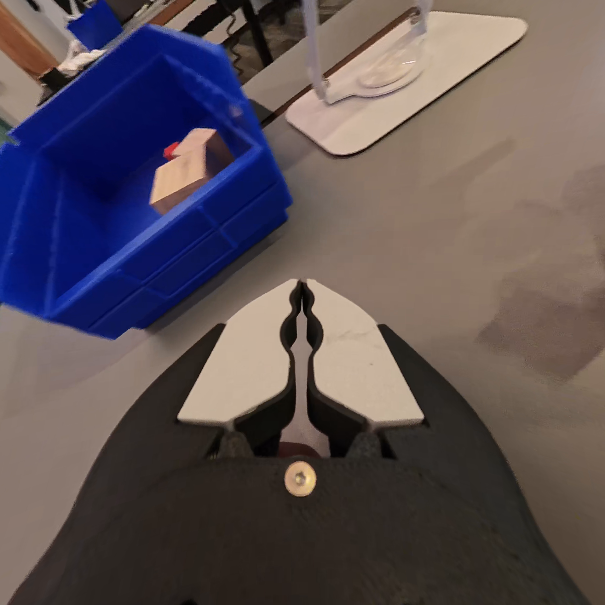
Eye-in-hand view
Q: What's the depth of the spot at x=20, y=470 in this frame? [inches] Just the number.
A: 9.1
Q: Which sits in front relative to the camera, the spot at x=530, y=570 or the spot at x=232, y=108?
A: spot at x=530, y=570
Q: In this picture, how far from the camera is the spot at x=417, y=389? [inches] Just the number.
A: 2.8
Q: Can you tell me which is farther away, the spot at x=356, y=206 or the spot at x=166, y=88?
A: spot at x=166, y=88
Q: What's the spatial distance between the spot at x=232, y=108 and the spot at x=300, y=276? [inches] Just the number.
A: 5.2
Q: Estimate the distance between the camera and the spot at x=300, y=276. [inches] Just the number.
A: 8.5
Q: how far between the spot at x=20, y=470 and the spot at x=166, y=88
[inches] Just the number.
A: 17.8
